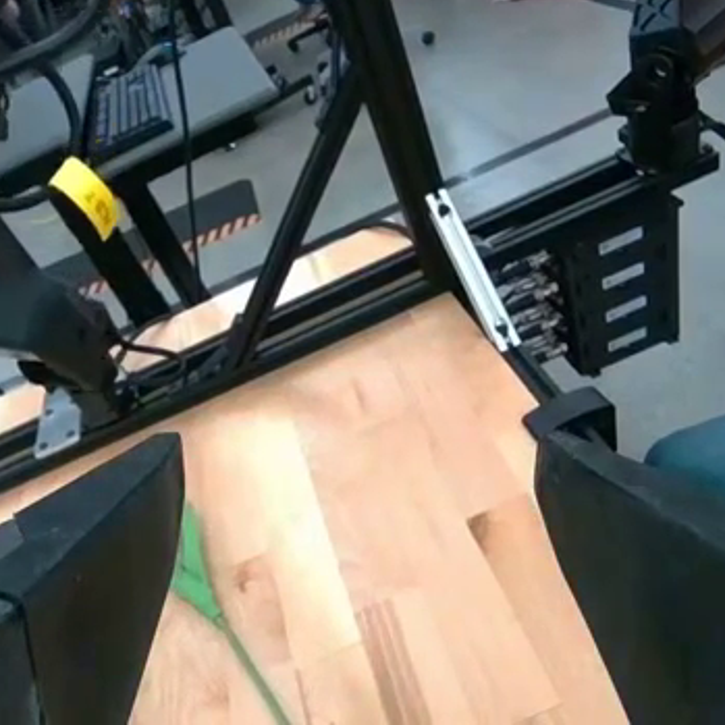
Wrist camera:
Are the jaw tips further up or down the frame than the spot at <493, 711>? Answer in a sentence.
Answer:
The jaw tips are further up in the frame.
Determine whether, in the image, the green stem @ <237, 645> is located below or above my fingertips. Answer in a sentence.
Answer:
The green stem @ <237, 645> appears below the fingertips in the image.
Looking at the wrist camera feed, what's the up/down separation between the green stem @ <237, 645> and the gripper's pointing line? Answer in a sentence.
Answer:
Offset is 11.2 inches down.
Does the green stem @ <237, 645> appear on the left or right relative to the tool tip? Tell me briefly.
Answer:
My answer: left.
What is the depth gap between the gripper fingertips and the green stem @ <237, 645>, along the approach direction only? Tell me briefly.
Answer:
10.5 inches more.
